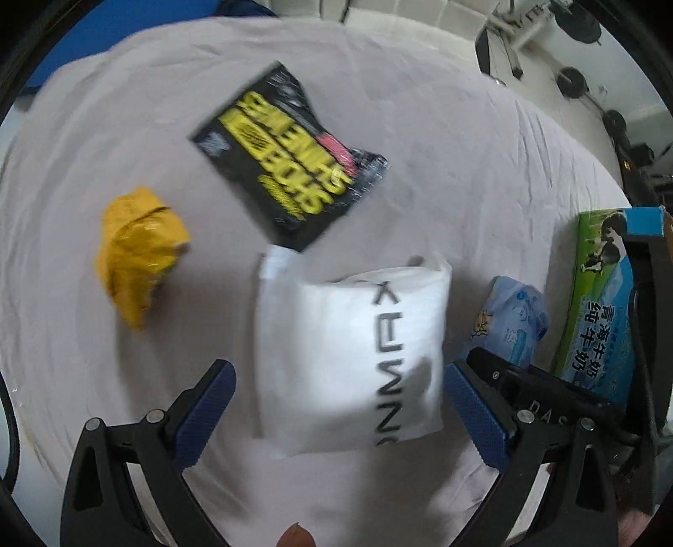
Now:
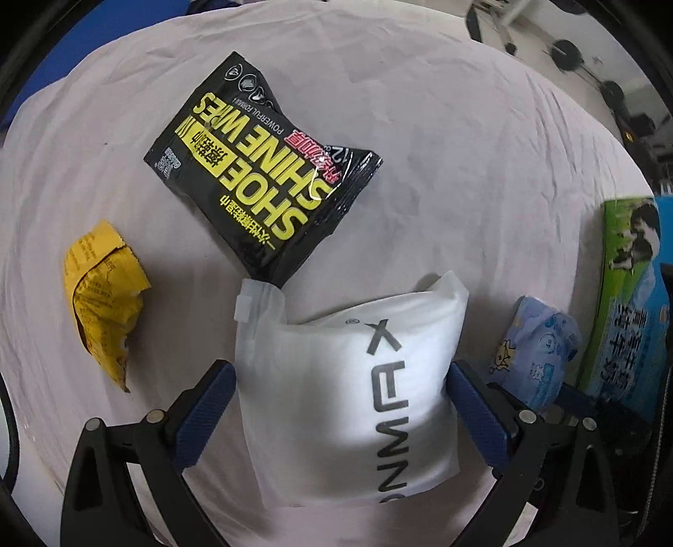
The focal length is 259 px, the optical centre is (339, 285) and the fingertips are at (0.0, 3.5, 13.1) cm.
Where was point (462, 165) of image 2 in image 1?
[451, 172]
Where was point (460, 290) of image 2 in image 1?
[446, 265]
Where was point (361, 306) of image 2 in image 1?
[365, 273]
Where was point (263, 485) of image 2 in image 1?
[271, 437]
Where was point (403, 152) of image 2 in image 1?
[404, 158]
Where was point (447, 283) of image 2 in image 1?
[434, 260]
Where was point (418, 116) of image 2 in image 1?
[418, 131]
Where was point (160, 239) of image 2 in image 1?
[198, 206]
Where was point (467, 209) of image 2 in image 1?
[452, 207]
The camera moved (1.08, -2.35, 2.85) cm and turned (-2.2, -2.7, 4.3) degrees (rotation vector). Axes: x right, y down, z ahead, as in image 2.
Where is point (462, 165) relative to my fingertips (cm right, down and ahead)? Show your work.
Same point in image 1: (451, 172)
Lens distortion: too large to triangulate
Depth ≈ 11.6 cm
Right of the camera ≈ 6.6 cm
Down from the camera ≈ -6.4 cm
From the fingertips = (right, down, depth) - fingertips = (6.6, -6.4, 11.6) - (0.0, 3.5, 13.1) = (6.6, -9.9, -1.5) cm
Between the fingers? no
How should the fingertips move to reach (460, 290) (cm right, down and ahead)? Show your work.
Same point in image 1: (446, 265)
Lens distortion: small
Without the rotation = (446, 265) rotated by (2.2, 2.7, -4.3) degrees = (459, 246)
Shift in y = 246 - 290 = -44 px
Pixels from centre = 246 - 285 = -39 px
Depth = (focal length * move down - pixels from centre * move ahead) / shift = (259 * (-2.35) - (-39) * 2.85) / (-44) = (-608.65 - (-111.15)) / (-44) = -497.5 / (-44) = 11.3 cm
Right of the camera ≈ 5.8 cm
Down from the camera ≈ 0.3 cm
From the fingertips = (right, down, depth) - fingertips = (5.8, 0.3, 11.3) - (0.0, 3.5, 13.1) = (5.8, -3.2, -1.8) cm
Between the fingers? no
